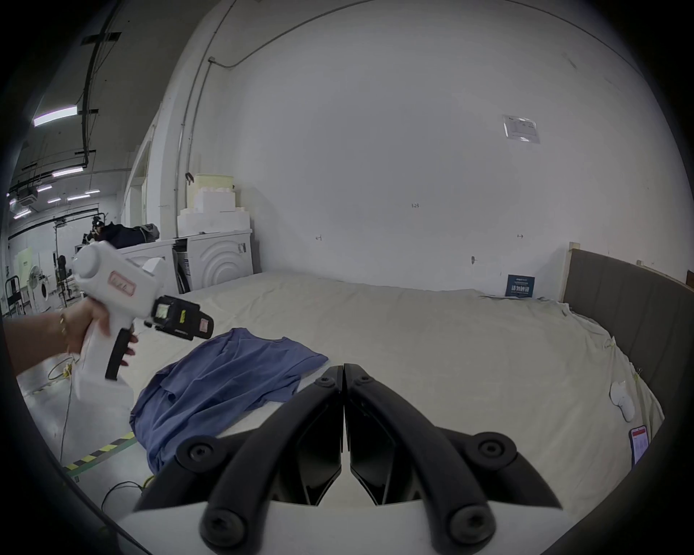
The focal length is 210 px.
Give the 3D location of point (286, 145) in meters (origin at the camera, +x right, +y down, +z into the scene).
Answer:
(-0.474, -1.022, 1.333)

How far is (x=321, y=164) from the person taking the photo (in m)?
1.249

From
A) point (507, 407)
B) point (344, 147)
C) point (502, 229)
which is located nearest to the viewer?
point (507, 407)

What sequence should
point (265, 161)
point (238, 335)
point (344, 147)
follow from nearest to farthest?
1. point (238, 335)
2. point (344, 147)
3. point (265, 161)

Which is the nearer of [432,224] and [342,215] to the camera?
[432,224]

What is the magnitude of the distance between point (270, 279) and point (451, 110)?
1.527 metres

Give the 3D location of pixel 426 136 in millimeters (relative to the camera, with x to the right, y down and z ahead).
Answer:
(445, -799, 926)

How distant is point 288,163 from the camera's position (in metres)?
1.356

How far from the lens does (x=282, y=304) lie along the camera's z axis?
0.865 meters

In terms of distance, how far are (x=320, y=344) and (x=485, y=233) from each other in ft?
3.216

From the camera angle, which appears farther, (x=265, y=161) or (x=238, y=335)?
(x=265, y=161)

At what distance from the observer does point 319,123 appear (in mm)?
1178

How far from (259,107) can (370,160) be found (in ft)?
4.373

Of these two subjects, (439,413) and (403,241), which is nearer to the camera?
(439,413)

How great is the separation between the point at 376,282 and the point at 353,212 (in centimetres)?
45.7

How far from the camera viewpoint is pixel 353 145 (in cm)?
112.2

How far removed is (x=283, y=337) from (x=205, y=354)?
9.39 inches

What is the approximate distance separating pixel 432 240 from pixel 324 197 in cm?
74.0

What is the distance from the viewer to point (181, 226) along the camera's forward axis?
106.0 centimetres

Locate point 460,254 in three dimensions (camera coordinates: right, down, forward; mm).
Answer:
(615, -126, 1006)

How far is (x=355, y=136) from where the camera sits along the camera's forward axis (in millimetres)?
1100

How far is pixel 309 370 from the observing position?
0.443 metres

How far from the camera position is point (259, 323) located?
0.673 meters
